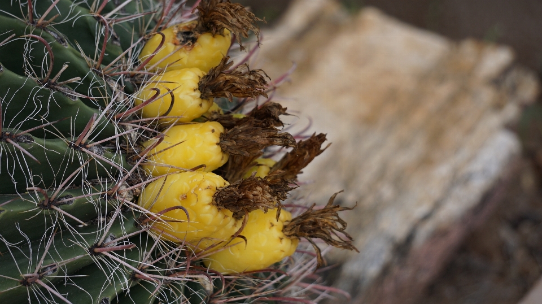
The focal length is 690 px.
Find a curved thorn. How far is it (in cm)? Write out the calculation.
Position in the image: (104, 41)
Endpoints: (97, 69), (105, 18)
Apparent size = sqrt((105 - 97)^2 + (69 - 18)^2) = 52 px
Actual size ≈ 2.5 cm
Depth = focal length * actual size / apparent size = 690 * 2.5 / 52 = 33.2 cm
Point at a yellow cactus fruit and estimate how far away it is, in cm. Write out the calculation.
Position in the image: (209, 145)
Endpoints: (148, 155), (289, 134)
Apparent size = sqrt((289 - 148)^2 + (155 - 134)^2) = 143 px
Actual size ≈ 6.9 cm
Depth = focal length * actual size / apparent size = 690 * 6.9 / 143 = 33.3 cm
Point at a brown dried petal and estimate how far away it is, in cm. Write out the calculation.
Position in the image: (252, 195)
Endpoints: (213, 202), (293, 188)
Apparent size = sqrt((293 - 213)^2 + (202 - 188)^2) = 81 px
Actual size ≈ 3.8 cm
Depth = focal length * actual size / apparent size = 690 * 3.8 / 81 = 32.4 cm
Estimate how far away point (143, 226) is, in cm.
32.5
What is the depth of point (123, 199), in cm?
31.8
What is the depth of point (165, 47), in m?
0.354
